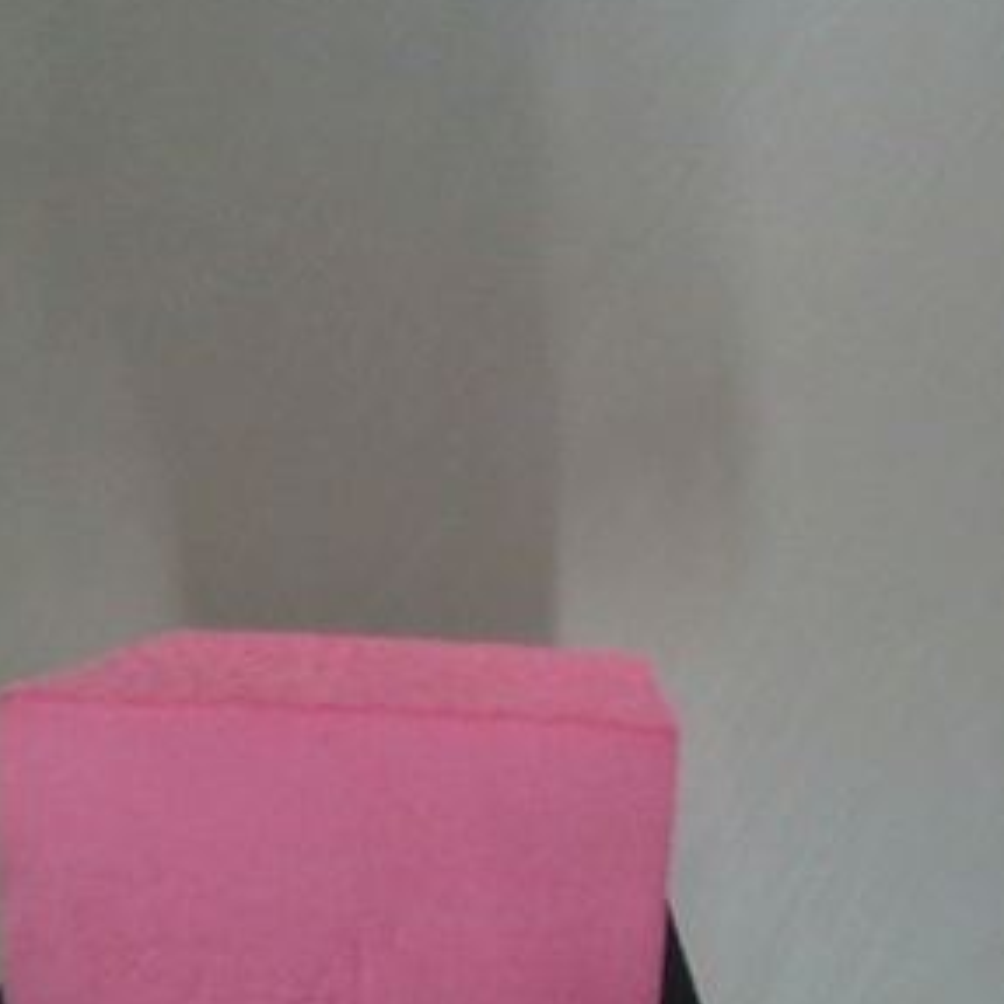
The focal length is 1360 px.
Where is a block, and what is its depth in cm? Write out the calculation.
Pixel: (337, 883)
Opposite edges: (5, 976), (659, 976)
Apparent size = 659 - 5 = 654 px
Physical size ≈ 5.7 cm
Depth = focal length * physical size / apparent size = 1360 * 5.7 / 654 = 11.9 cm
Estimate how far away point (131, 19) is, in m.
0.230
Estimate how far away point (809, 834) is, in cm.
22.7
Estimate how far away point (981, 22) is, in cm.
21.5
